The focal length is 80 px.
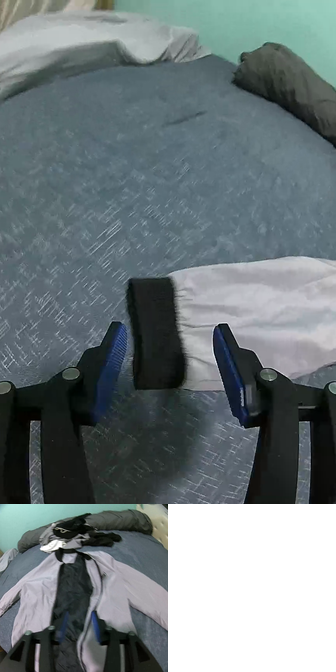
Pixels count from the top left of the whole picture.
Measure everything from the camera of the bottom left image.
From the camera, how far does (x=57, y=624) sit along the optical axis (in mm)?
79

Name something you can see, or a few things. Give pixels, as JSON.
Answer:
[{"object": "rolled dark grey blanket", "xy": [118, 521]}]

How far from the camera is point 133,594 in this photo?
0.721ft

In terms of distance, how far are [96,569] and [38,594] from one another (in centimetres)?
26.6

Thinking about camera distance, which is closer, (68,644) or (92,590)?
(68,644)

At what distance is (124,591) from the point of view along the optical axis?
23.3 centimetres

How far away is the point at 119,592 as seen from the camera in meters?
0.238

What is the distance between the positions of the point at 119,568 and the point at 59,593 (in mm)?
268

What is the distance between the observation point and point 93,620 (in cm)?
9.2

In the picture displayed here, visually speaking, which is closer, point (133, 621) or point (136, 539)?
point (133, 621)

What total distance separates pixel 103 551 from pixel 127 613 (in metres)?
0.385

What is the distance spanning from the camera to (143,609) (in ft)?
0.624

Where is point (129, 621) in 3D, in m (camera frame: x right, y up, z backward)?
(0.127, -0.087, -0.179)

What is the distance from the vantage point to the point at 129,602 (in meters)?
0.218

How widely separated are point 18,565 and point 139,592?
1.006 meters

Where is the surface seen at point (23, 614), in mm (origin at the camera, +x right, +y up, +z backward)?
(-268, -115, -266)

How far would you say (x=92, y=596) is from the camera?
0.865 feet

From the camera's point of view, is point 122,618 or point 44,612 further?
point 44,612
